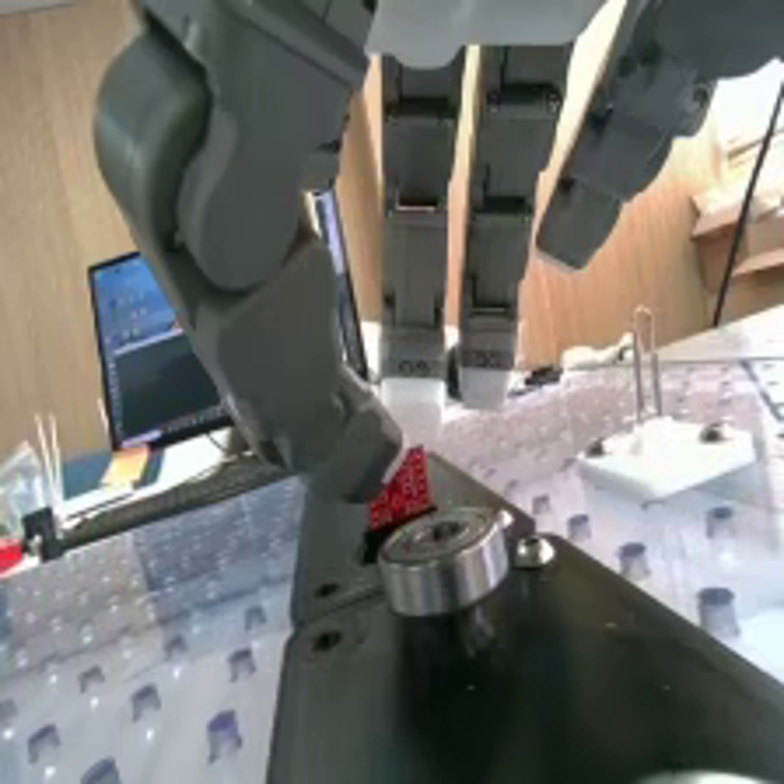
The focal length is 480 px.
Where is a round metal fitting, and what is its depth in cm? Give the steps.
Pixel: (442, 561)
Endpoints: (382, 575), (505, 550)
Size in the image = √((505 - 382)² + (575 - 550)²) = 126 px
Real size ≈ 2.2 cm
Depth = focal length × real size / size in the image = 480 × 2.2 / 126 = 8.4 cm
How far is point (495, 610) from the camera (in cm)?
9.7
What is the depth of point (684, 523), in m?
0.123
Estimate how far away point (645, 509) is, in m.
0.136
